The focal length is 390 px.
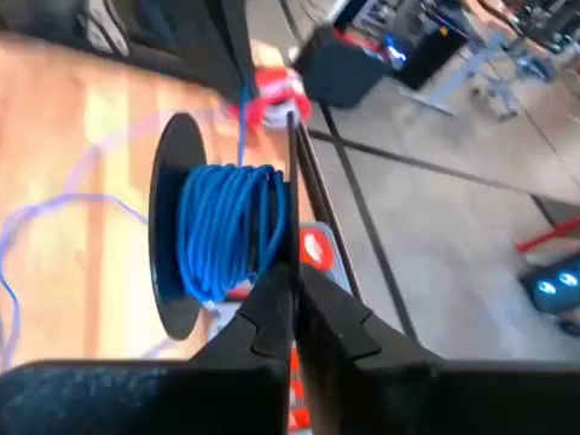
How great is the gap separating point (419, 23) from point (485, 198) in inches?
59.34

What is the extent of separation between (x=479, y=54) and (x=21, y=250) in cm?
354.1

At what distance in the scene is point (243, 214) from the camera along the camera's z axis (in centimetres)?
11.3

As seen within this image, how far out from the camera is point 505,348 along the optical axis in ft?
7.00

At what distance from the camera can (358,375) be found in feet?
0.19

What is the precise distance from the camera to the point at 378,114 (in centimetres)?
283.9

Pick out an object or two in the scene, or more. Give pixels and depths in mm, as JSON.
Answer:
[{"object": "black spool", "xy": [220, 230], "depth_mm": 112}]

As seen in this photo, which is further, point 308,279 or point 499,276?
point 499,276

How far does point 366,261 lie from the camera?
190.1 cm

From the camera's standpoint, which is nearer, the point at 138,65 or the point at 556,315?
the point at 138,65

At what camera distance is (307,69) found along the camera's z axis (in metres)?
2.29

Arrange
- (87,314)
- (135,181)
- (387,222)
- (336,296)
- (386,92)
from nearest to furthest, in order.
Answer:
1. (336,296)
2. (87,314)
3. (135,181)
4. (387,222)
5. (386,92)

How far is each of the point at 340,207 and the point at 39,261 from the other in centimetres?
175.2

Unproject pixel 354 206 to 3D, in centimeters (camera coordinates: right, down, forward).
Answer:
(33.9, -6.2, 209.5)

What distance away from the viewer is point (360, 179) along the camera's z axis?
226.6cm

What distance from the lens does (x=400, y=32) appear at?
3.32 meters

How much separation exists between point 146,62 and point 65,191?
267mm

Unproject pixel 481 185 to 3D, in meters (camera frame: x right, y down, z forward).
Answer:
(1.465, -0.248, 3.100)
